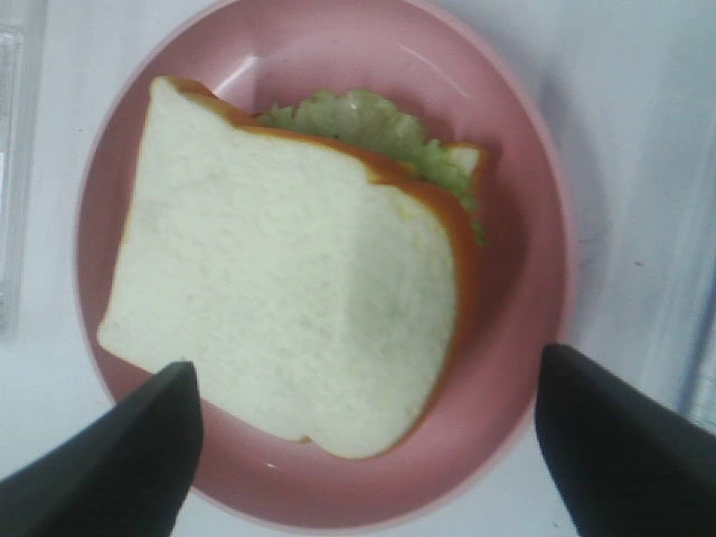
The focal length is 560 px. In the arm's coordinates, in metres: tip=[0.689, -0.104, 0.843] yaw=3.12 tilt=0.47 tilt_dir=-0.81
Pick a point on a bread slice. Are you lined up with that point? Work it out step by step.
Bread slice: at (286, 263)
Going straight down, the gripper lands at: (413, 346)
Gap right in the picture ≈ -0.040 m
Gap up in the picture ≈ 0.024 m
Picture right, in the arm's axes = (cos(yaw), sin(yaw)) = (cos(3.12), sin(3.12)) = (-1.000, 0.022)
Picture up, in the arm's axes = (-sin(yaw), cos(yaw)) = (-0.022, -1.000)
Move = gap right × picture right + gap up × picture up = -0.040 × (-1.000, 0.022) + 0.024 × (-0.022, -1.000) = (0.039, -0.025) m
Goal = tip + move = (0.689, -0.104) + (0.039, -0.025) = (0.728, -0.129) m
Length of the move = √(0.039² + (-0.025)²) = 0.046 m
Lined up (within 0.02 m)? 0.046 ≥ 0.02, so no
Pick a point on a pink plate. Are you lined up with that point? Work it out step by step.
Pink plate: at (262, 53)
Going straight down, the gripper lands at: (413, 346)
Gap right in the picture ≈ -0.071 m
Gap up in the picture ≈ 0.105 m
Picture right, in the arm's axes = (cos(yaw), sin(yaw)) = (cos(3.12), sin(3.12)) = (-1.000, 0.022)
Picture up, in the arm's axes = (-sin(yaw), cos(yaw)) = (-0.022, -1.000)
Move = gap right × picture right + gap up × picture up = -0.071 × (-1.000, 0.022) + 0.105 × (-0.022, -1.000) = (0.069, -0.107) m
Goal = tip + move = (0.689, -0.104) + (0.069, -0.107) = (0.758, -0.211) m
Length of the move = √(0.069² + (-0.107)²) = 0.127 m
Lined up (within 0.02 m)? 0.127 ≥ 0.02, so no
